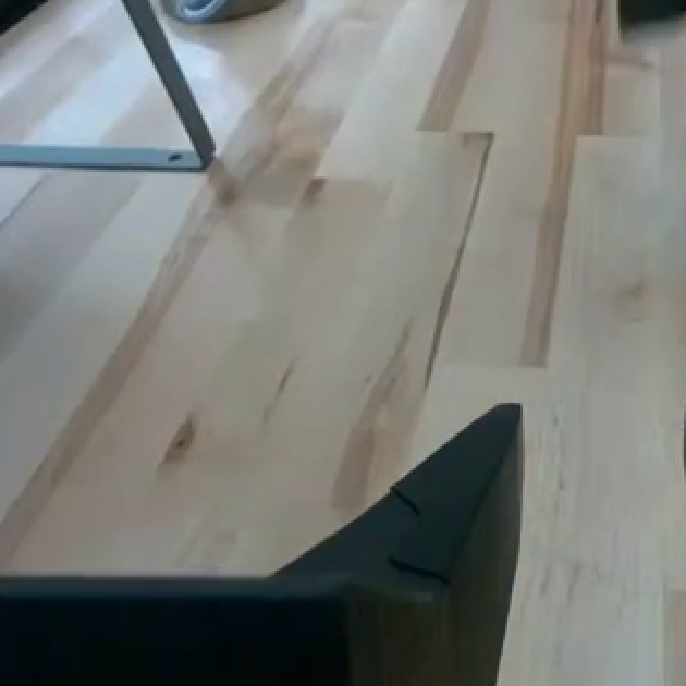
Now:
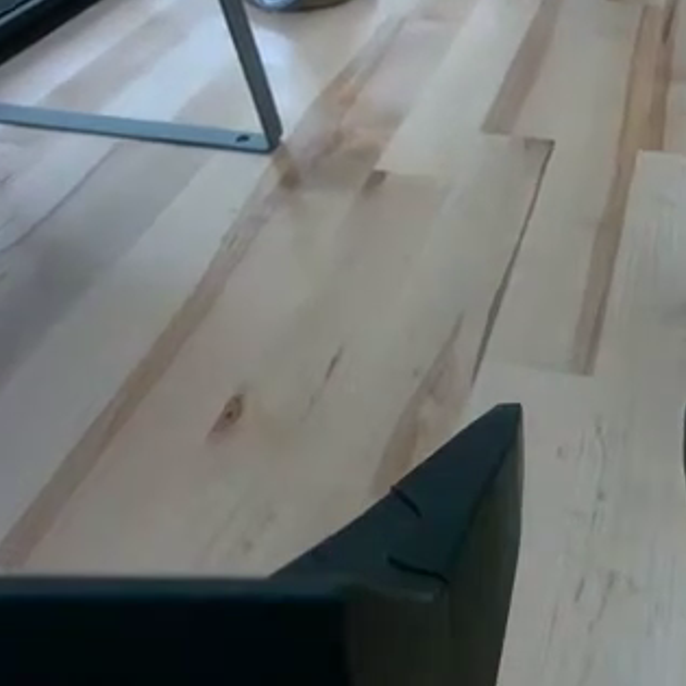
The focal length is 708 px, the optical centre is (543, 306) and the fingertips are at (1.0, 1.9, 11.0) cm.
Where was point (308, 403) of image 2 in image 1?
[261, 422]
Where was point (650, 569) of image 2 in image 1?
[614, 557]
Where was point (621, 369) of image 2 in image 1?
[574, 358]
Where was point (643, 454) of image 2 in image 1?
[601, 441]
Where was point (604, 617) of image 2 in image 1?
[571, 607]
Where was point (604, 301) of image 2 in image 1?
[552, 292]
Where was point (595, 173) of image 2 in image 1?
[536, 163]
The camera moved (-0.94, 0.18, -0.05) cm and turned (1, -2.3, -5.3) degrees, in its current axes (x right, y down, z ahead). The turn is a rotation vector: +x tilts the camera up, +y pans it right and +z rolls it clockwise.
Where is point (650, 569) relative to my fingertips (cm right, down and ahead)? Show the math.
Match in image 1: (614, 557)
Lens distortion: small
With the camera's turn undone = (614, 557) rotated by (-1, 2.3, 5.3) degrees = (619, 579)
Shift in x = 619 − 650 = -31 px
Pixels from centre = 619 − 543 = 76 px
Depth = (focal length × move right − pixels from centre × move ahead) ÷ shift = (708 × (-0.94) − 76 × (-0.05)) ÷ (-31) = (-665.52 − (-3.8)) ÷ (-31) = -661.72 ÷ (-31) = 21.3 cm
Right of the camera = (x − centre x) × depth ÷ focal length = (650 − 543) × 21.3 ÷ 708 = 3.2 cm
Down from the camera = (y − centre y) × depth ÷ focal length = (569 − 306) × 21.3 ÷ 708 = 7.9 cm
Offset = (right, down, depth) − fingertips = (3.2, 7.9, 21.3) − (1.0, 1.9, 11.0) = (2.2, 6.0, 10.3) cm
Is that point where the fingertips would close? no
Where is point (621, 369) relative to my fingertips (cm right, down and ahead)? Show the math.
Match in image 1: (574, 358)
Lens distortion: small
With the camera's turn undone = (574, 358) rotated by (-1, 2.3, 5.3) degrees = (597, 375)
Shift in x = 597 − 621 = -24 px
Pixels from centre = 597 − 543 = 54 px
Depth = (focal length × move right − pixels from centre × move ahead) ÷ shift = (708 × (-0.94) − 54 × (-0.05)) ÷ (-24) = (-665.52 − (-2.7)) ÷ (-24) = -662.82 ÷ (-24) = 27.6 cm
Right of the camera = (x − centre x) × depth ÷ focal length = (621 − 543) × 27.6 ÷ 708 = 3.0 cm
Down from the camera = (y − centre y) × depth ÷ focal length = (369 − 306) × 27.6 ÷ 708 = 2.5 cm
Offset = (right, down, depth) − fingertips = (3.0, 2.5, 27.6) − (1.0, 1.9, 11.0) = (2.0, 0.6, 16.6) cm
Is that point where the fingertips would close? no
